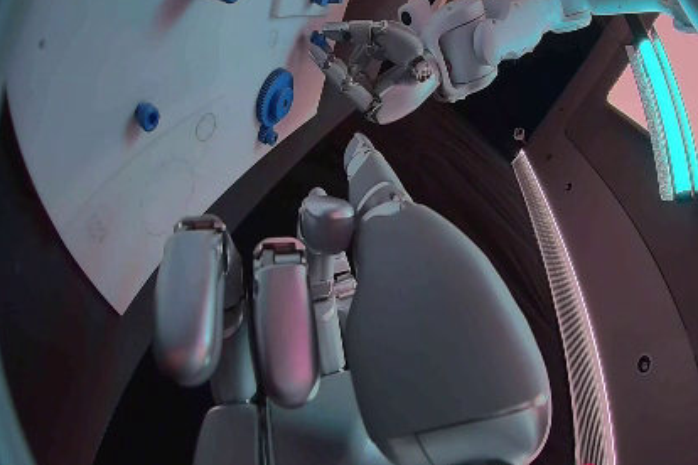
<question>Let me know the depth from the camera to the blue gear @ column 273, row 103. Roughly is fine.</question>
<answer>23 centimeters</answer>
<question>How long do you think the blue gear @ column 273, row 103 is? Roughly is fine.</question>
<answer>8 centimeters</answer>
